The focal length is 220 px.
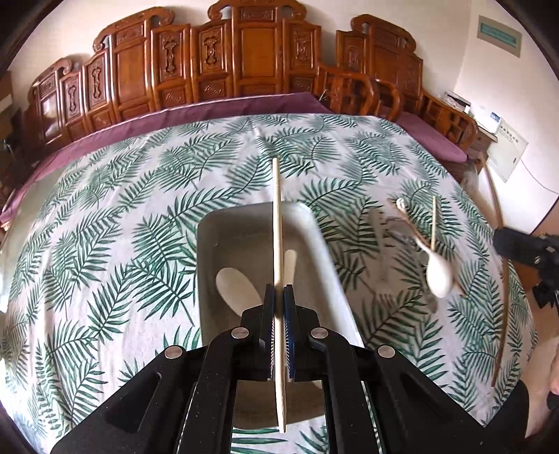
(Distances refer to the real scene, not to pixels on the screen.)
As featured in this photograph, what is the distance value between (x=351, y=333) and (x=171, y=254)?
0.732 feet

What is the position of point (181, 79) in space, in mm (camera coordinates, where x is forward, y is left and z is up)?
(809, 513, 830)

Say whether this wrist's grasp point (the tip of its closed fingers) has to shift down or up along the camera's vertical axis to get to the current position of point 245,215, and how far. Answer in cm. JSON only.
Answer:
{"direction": "up", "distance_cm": 5.9}

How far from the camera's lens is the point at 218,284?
0.20m

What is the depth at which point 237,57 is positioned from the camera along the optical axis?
2.646 feet

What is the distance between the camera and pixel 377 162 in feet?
1.33

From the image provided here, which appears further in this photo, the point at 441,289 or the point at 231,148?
the point at 231,148

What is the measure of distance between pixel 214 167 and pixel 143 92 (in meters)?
1.00

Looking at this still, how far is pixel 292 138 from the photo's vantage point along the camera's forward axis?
437 millimetres

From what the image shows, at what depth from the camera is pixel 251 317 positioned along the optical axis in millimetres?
96

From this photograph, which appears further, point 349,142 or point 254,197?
point 349,142

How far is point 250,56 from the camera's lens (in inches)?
32.14

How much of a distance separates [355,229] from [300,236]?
0.09 meters

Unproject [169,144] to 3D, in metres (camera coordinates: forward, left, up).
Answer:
(0.416, 0.254, 0.216)

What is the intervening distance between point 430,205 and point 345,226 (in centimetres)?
21.2

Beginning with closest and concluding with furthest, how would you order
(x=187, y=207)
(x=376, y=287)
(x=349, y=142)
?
(x=376, y=287)
(x=187, y=207)
(x=349, y=142)

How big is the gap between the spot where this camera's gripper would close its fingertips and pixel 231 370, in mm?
72

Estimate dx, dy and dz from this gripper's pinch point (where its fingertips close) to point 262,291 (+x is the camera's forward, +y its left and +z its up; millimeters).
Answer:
(96, 18, -23)

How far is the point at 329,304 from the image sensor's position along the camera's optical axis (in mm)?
206

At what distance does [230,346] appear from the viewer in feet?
0.24

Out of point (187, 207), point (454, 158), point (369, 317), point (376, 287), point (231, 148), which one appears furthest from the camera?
point (454, 158)

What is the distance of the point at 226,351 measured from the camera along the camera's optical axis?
0.07m

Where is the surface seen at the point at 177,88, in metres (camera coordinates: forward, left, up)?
(0.840, 0.537, 0.788)

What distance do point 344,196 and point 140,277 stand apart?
0.32 metres

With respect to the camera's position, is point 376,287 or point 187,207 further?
point 187,207

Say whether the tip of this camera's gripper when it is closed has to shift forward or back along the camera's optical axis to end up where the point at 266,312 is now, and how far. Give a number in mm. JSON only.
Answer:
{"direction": "back", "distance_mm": 35}

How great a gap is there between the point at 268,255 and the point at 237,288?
0.06 m
